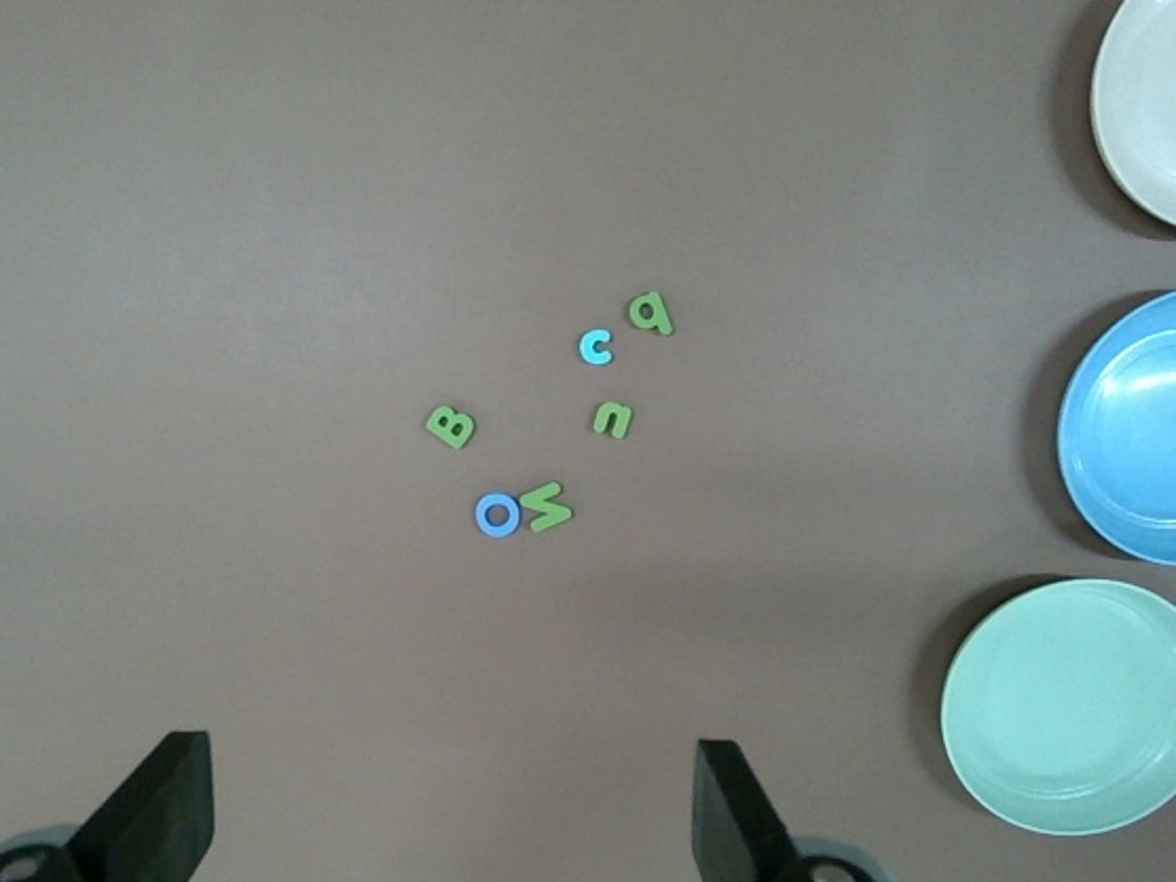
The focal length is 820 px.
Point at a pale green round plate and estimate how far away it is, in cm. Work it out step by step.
Location: (1060, 684)
Edges: (1058, 584), (1058, 834)
Apparent span = 834 − 584 = 250 px
Physical span ≈ 19.1 cm
Depth = focal length × physical span ÷ apparent span = 820 × 19.1 ÷ 250 = 62.6 cm
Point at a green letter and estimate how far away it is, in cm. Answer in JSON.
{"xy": [538, 498], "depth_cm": 61.2}
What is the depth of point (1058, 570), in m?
0.611
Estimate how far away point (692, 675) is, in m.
0.630
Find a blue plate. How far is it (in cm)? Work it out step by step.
Location: (1117, 419)
Edges: (1116, 324), (1116, 544)
Apparent span = 544 − 324 = 220 px
Physical span ≈ 15.7 cm
Depth = focal length × physical span ÷ apparent span = 820 × 15.7 ÷ 220 = 58.5 cm
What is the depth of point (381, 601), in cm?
63.0
